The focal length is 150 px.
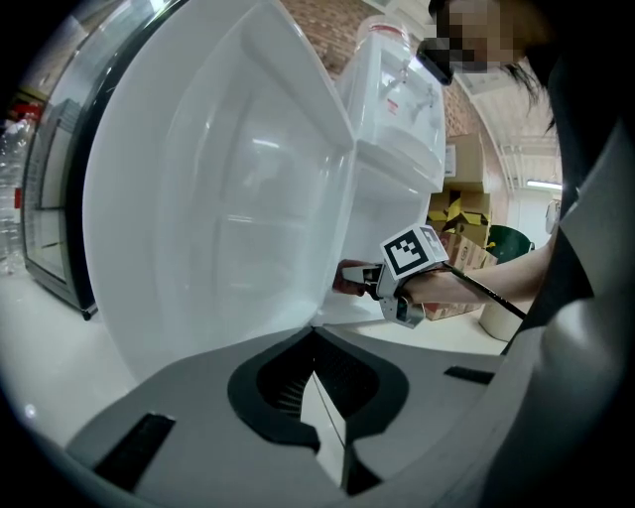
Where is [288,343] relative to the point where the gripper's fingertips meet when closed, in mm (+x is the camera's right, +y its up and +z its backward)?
(-25, -2, 29)

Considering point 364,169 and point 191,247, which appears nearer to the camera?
point 191,247

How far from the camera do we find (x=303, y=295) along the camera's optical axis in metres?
0.277

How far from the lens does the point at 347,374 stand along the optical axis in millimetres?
64

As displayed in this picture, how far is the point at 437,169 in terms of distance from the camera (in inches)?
10.59

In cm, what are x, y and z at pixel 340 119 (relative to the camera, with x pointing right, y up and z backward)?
(3.3, 17.5, -15.9)

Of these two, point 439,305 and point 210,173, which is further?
point 439,305

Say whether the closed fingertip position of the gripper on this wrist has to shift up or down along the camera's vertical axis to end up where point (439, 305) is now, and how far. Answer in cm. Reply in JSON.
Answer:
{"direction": "down", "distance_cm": 13.1}

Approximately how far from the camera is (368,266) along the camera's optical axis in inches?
10.40

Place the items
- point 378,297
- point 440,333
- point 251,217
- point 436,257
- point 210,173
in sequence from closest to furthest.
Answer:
point 210,173
point 251,217
point 436,257
point 378,297
point 440,333

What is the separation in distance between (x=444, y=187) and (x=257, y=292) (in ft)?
2.710

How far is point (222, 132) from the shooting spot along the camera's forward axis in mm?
85

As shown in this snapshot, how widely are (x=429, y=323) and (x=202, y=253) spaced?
628mm

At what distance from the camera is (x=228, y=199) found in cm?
11.3

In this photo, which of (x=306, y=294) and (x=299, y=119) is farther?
(x=306, y=294)

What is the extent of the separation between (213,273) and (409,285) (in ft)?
0.836

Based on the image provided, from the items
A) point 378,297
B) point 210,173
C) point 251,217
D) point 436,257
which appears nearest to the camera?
point 210,173

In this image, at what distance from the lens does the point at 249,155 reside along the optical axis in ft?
0.378

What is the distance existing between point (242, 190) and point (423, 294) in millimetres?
273

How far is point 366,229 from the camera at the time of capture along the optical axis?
504 mm

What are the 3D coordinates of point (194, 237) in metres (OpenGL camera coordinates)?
(-0.091, 0.011, -0.095)

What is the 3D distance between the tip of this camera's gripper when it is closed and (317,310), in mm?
198

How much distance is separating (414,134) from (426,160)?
0.369ft

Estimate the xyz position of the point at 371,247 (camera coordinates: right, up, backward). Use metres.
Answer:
(0.201, 0.015, -0.523)

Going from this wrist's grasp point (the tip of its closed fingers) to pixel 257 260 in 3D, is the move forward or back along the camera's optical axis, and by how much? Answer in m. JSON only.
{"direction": "forward", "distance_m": 0.057}

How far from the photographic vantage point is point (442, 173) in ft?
0.930

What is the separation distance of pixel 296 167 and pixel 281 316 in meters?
0.229
